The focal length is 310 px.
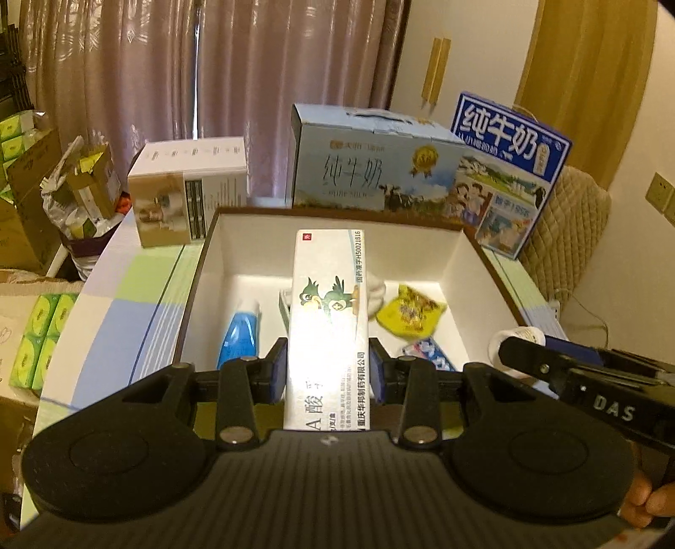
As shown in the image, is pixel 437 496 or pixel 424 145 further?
pixel 424 145

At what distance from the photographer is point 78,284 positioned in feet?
2.154

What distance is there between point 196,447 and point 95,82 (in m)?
1.601

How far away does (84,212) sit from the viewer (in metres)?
0.739

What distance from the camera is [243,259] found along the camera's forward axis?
426 millimetres

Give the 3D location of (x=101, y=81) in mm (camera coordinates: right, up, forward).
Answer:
(-1023, 837, 929)

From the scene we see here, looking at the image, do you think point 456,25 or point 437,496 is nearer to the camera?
point 437,496

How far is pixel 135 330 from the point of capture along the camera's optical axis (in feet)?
1.131

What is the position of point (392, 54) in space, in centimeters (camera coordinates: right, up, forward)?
(25.8, 91.0, 108.9)

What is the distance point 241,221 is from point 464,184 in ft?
1.383

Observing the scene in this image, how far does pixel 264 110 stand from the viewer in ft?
4.045

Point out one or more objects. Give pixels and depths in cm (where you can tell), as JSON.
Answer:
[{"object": "tall white ointment carton", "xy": [329, 321], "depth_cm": 14.8}, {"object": "brown storage box", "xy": [198, 270], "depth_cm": 29.2}, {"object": "blue tube", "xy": [241, 334], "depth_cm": 34.9}, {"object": "small blue packet", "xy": [426, 353]}, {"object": "white appliance carton", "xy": [190, 194], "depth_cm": 41.7}, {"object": "counter", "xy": [122, 304], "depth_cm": 36.8}]

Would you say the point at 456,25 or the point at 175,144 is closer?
the point at 175,144

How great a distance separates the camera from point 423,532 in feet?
0.115

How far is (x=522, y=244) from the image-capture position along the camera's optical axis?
0.564 meters

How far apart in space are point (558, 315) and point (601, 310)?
169 millimetres

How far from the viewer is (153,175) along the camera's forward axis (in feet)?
1.246

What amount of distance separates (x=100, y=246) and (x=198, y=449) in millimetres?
1013
